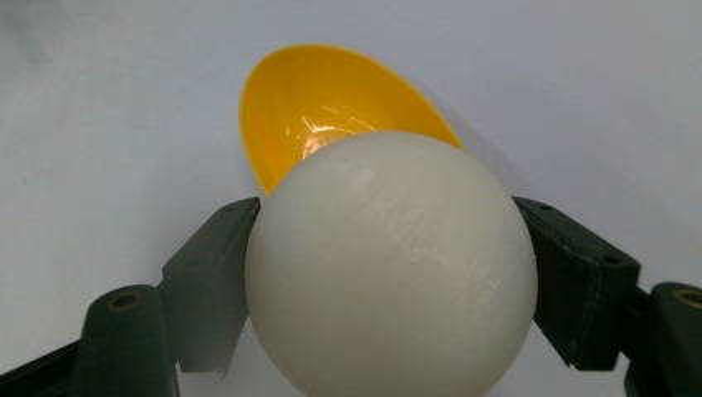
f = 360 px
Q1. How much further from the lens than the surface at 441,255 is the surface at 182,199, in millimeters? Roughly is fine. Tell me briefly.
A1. It's 139 millimetres deeper.

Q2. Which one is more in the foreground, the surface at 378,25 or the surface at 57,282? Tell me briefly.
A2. That would be the surface at 57,282.

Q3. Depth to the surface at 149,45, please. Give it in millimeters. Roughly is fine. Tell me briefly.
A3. 255 millimetres.

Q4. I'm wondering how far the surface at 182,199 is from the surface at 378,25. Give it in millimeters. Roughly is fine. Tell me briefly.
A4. 165 millimetres or so.

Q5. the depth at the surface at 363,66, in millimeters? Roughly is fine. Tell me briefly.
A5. The depth is 159 millimetres.

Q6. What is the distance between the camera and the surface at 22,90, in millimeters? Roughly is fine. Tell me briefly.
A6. 252 millimetres from the camera.

